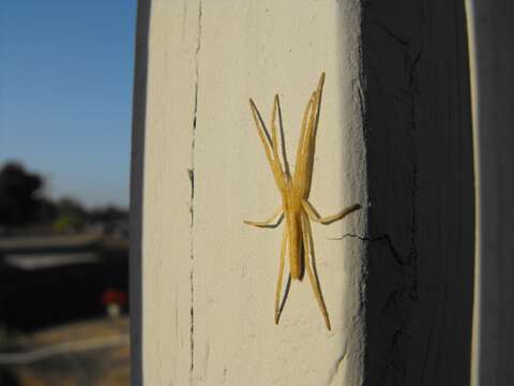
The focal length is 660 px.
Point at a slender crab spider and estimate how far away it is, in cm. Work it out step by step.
Pixel: (296, 196)
Endpoints: (276, 95), (328, 327)
Apparent span = √((328 − 276)² + (327 − 95)²) = 238 px
Physical span ≈ 2.9 cm
Distance from the camera = focal length × physical span ÷ apparent span = 660 × 2.9 ÷ 238 = 8.0 cm
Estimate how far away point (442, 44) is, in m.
0.092
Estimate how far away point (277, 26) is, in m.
0.083
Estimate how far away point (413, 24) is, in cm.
8.5
